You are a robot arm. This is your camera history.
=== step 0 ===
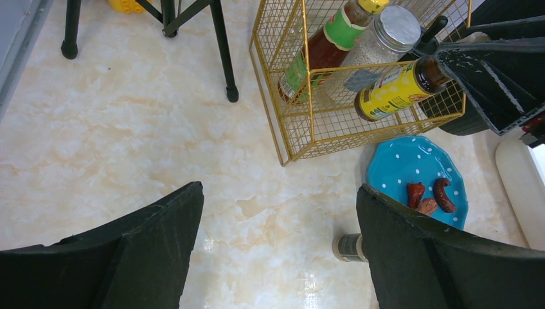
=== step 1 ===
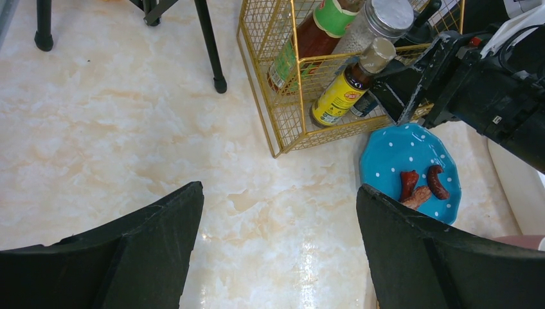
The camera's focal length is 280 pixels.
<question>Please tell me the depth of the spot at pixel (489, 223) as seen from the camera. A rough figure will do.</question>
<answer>approx. 506 mm</answer>
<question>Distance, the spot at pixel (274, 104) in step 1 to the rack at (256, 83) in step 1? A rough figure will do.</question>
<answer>approx. 62 mm</answer>
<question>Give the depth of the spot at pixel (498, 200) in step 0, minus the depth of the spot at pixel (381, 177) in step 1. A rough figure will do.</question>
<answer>77 mm</answer>
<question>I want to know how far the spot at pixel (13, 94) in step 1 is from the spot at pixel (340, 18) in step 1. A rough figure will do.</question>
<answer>approx. 402 mm</answer>
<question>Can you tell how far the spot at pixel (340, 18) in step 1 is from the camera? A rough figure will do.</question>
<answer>approx. 276 mm</answer>
